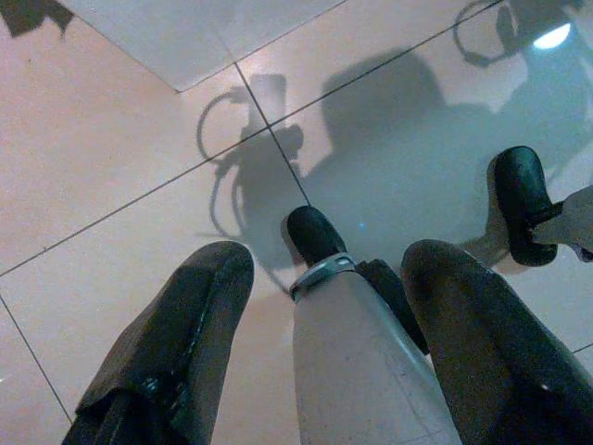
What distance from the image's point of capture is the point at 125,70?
0.611 m

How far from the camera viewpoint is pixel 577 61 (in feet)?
1.905

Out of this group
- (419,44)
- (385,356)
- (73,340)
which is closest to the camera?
(385,356)

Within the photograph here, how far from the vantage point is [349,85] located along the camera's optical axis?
59.8 cm

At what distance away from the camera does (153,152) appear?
62.3 centimetres

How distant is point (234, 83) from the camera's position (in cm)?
60.5

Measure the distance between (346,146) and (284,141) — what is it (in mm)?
101

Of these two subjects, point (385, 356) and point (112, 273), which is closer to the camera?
point (385, 356)

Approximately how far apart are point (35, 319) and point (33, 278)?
74 millimetres

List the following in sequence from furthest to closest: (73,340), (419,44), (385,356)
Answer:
(73,340), (419,44), (385,356)

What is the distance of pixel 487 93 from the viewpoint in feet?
1.937

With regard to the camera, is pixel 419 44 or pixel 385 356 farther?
pixel 419 44

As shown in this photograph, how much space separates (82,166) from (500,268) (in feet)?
2.381

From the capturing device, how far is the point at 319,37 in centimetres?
59.1

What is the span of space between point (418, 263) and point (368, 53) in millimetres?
574

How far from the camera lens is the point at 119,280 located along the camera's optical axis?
2.132 ft

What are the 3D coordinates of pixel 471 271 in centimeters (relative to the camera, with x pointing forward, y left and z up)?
(8.0, -3.6, -1.0)

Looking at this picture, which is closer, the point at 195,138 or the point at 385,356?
the point at 385,356

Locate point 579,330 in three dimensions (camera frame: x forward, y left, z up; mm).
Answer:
(626, -468, -178)

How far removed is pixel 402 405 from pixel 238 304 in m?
0.073

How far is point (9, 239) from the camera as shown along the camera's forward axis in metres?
0.655

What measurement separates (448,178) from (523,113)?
0.503 feet

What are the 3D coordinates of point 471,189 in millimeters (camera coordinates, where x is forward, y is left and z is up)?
(609, -278, 56)
